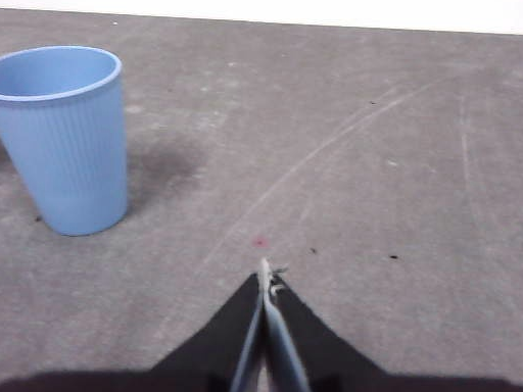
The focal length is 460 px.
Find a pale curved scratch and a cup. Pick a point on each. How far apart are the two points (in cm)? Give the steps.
Pale curved scratch: pixel (367, 118), depth ≈ 46.1 cm
Cup: pixel (51, 98), depth ≈ 24.4 cm
Offset in the image plane ≈ 21.6 cm
Depth offset = 46.1 − 24.4 = 21.7 cm
Straight-line distance = √(offset in the image plane² + depth offset²) = √(21.6² + 21.7²) = 30.6 cm
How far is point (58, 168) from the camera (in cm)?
27.3
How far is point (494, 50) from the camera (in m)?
0.632
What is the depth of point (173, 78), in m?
0.534
